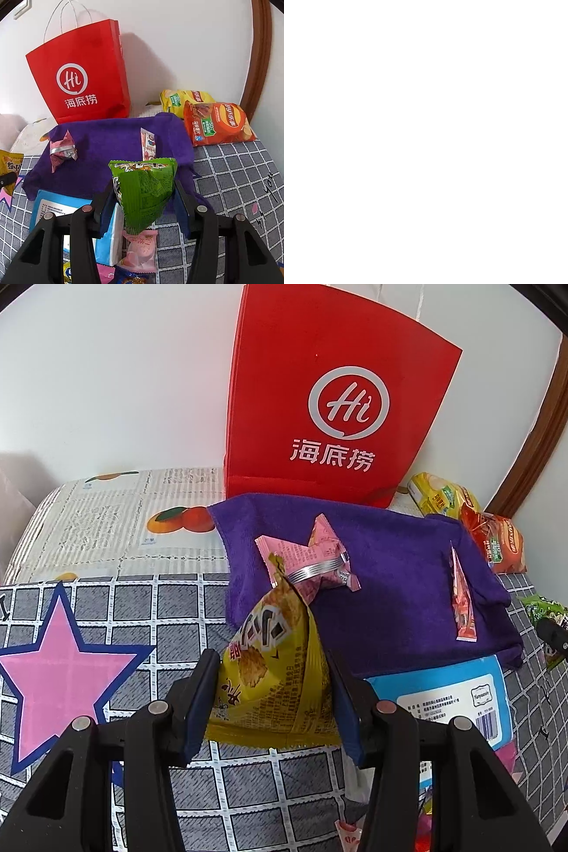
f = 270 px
The additional distance from the camera to the red paper bag near 332,394, beyond the blue tissue pack near 451,691, is 2.3 in.
The distance between the lens and the slim pink snack bar near 464,599 is 10.8 in.
In camera coordinates, the purple towel near 385,564 has a depth of 12.0 in.
Comparing how far the yellow snack packet near 271,668 and the crumpled pink packet near 310,559 are from the camera, the nearer is the yellow snack packet.
Relative to the camera, the spot at pixel 423,723 sits at a depth of 2.7 in.
